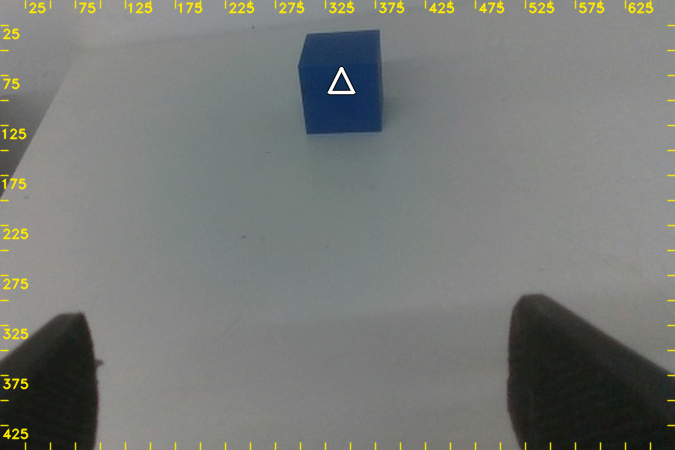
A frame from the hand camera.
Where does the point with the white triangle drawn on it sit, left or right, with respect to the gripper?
right

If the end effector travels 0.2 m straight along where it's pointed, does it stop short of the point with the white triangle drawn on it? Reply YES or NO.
YES

